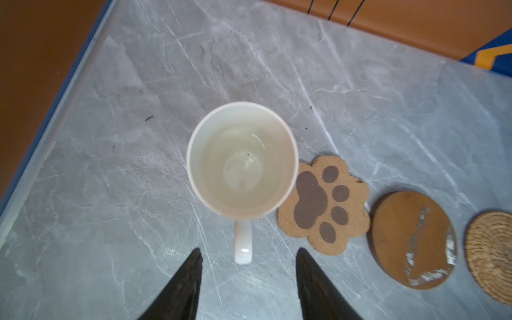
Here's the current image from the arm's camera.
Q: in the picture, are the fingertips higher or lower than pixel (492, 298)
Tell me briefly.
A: The fingertips are higher in the picture.
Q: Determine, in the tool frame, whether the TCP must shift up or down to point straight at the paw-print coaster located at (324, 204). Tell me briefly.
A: Go down.
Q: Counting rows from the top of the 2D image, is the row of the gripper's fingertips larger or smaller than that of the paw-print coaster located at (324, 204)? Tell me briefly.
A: The row number is larger for the gripper's fingertips.
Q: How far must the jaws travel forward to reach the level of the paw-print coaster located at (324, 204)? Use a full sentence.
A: The along-axis distance from the fingertips to the paw-print coaster located at (324, 204) works out to 12.0 centimeters.
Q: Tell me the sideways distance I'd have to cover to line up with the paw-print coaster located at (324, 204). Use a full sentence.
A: The left/right gap between the gripper fingers and the paw-print coaster located at (324, 204) measures 10.0 centimeters to the right.
